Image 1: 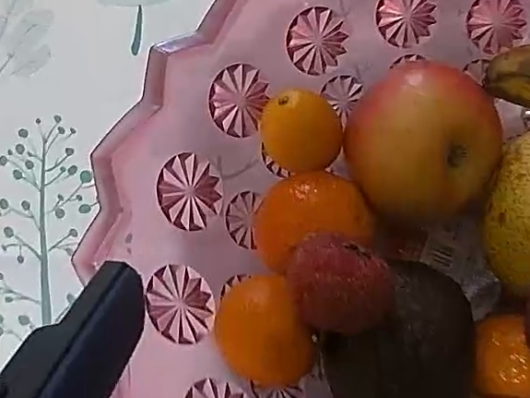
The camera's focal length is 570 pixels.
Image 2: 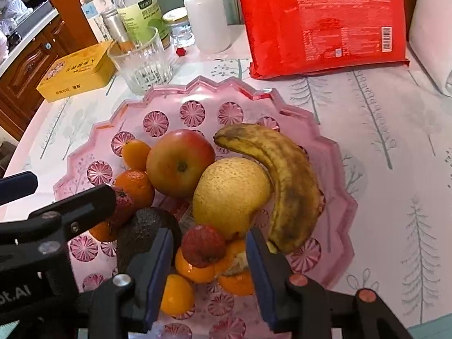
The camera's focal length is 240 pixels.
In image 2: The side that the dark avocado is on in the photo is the left.
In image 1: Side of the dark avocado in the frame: right.
